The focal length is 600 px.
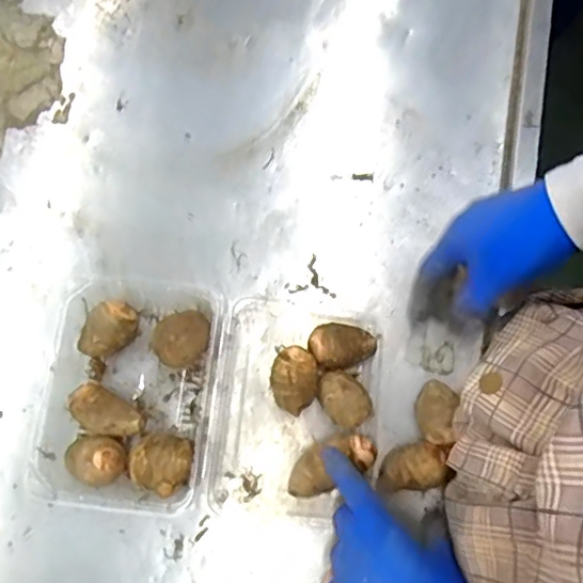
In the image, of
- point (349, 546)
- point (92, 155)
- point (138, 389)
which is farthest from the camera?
point (92, 155)

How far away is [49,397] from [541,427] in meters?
0.37

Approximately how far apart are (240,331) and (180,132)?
0.20 m

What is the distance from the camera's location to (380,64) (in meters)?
0.57

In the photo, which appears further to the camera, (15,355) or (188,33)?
(188,33)

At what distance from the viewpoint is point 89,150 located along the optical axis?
1.828 feet

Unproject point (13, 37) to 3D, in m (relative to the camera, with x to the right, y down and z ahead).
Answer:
(-0.266, -0.243, 0.574)

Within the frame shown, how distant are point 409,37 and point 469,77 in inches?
2.73

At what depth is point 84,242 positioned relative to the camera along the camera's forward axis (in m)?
0.54

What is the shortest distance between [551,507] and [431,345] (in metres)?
0.27

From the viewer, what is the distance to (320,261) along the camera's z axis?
529 mm

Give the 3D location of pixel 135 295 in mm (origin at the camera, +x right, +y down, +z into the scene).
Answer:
(-135, 3, 518)

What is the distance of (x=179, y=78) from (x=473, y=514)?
45.2 cm

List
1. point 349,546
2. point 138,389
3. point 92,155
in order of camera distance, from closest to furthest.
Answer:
1. point 349,546
2. point 138,389
3. point 92,155

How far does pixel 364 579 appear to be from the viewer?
37.6 cm

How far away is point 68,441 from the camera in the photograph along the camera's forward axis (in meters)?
0.49

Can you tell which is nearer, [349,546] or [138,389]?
[349,546]

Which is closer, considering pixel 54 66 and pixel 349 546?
pixel 349 546

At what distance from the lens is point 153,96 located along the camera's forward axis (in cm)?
56.4

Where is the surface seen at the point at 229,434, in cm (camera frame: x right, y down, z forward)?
(-5.2, 11.8, 49.8)

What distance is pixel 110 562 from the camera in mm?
479

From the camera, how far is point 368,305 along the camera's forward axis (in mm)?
517

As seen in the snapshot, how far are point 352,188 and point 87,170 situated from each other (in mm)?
246
